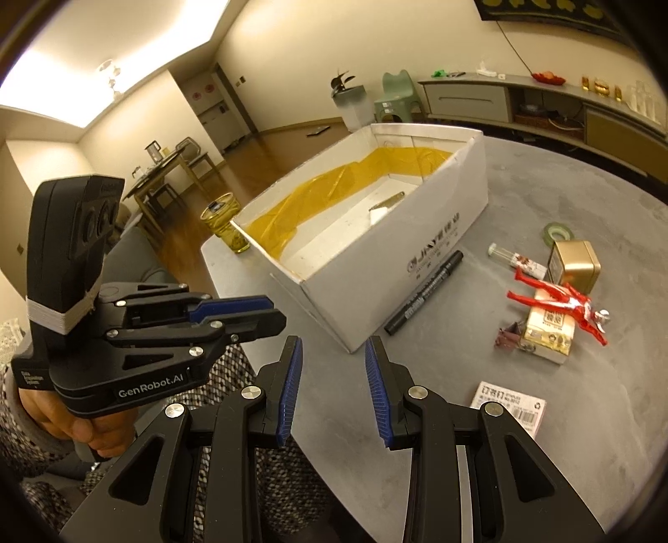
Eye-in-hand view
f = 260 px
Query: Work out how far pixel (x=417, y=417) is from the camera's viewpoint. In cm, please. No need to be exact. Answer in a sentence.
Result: Pixel (x=417, y=417) appears at a camera distance of 7 cm.
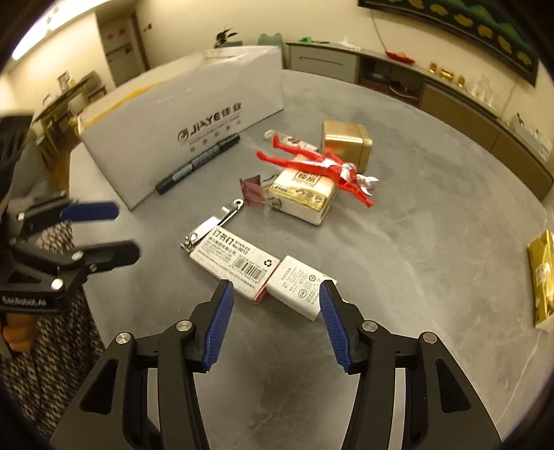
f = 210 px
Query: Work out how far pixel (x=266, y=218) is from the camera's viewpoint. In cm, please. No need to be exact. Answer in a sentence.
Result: Pixel (x=266, y=218) appears at a camera distance of 20 cm.
